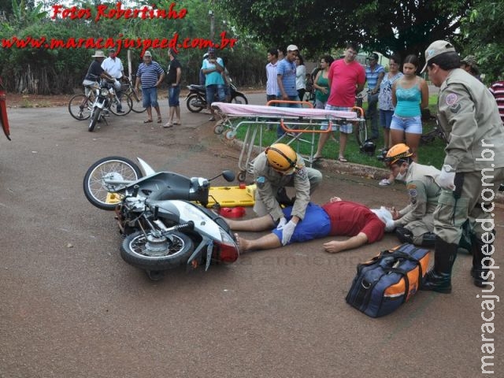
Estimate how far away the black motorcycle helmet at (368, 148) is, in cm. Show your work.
Edges: (360, 145), (375, 150)
Physical size ≈ 26.7 cm
Apparent size = √((375 - 360)² + (150 - 145)²) = 16 px
Focal length ≈ 470 px
Distance from the camera = focal length × physical size / apparent size = 470 × 26.7 / 16 = 784.3 cm
